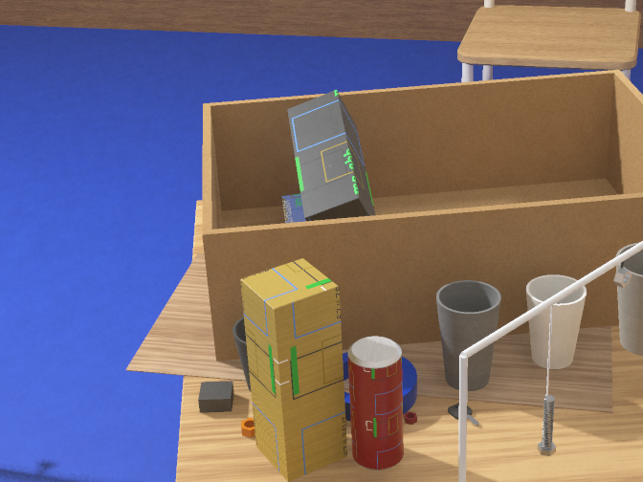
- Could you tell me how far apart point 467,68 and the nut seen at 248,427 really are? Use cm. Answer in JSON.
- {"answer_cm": 185}
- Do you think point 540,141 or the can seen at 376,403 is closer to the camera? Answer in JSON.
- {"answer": "can seen at 376,403"}
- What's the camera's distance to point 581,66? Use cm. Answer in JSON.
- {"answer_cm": 282}
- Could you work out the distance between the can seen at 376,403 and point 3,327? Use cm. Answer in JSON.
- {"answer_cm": 179}
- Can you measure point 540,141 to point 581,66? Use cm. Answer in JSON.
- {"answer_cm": 120}
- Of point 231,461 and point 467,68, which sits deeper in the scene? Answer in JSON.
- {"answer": "point 467,68"}
